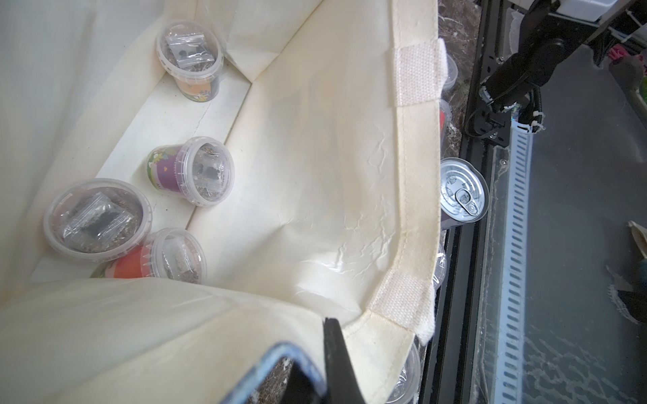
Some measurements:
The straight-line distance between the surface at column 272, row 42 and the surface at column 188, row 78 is 0.106 m.
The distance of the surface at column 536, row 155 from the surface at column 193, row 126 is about 0.573 m.
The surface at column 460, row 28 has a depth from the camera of 0.486 m.
